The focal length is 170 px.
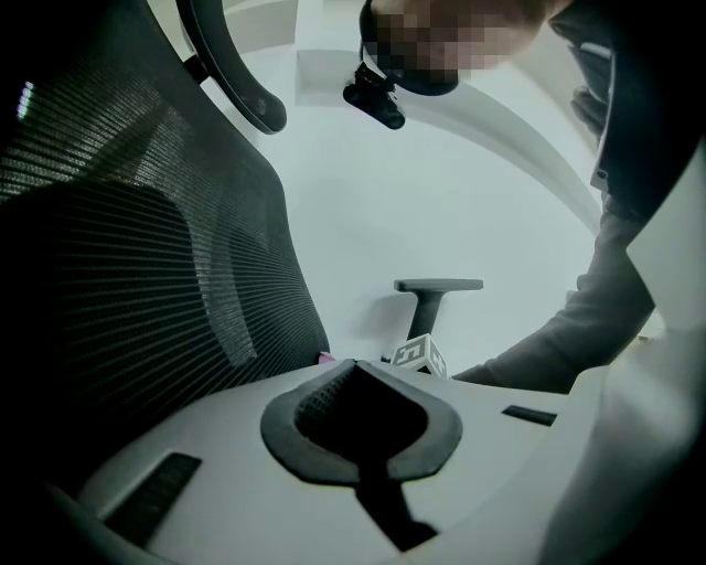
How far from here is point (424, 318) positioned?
37.1cm

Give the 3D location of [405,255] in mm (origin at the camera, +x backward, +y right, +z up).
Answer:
(-444, 153, 69)

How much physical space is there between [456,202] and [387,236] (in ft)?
0.88

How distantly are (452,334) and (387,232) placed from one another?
14.58 inches

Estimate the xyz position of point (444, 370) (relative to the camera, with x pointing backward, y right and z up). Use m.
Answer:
(-0.209, 0.139, -0.133)

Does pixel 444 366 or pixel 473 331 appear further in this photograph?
pixel 473 331

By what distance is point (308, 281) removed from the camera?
0.43 meters

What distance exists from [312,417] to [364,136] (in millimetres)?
644

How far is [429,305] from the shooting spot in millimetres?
367

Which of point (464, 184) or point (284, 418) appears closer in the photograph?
point (284, 418)

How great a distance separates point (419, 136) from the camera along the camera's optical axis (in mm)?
440

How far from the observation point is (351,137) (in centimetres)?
43.0

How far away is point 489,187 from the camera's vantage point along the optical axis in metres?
0.46

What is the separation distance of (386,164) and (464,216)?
0.30 metres

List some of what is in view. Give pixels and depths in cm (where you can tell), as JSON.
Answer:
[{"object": "black armrest", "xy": [438, 288], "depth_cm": 34.8}, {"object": "mesh", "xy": [145, 255]}]

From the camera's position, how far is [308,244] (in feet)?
1.41

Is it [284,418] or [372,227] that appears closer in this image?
[284,418]

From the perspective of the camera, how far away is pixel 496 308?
465mm
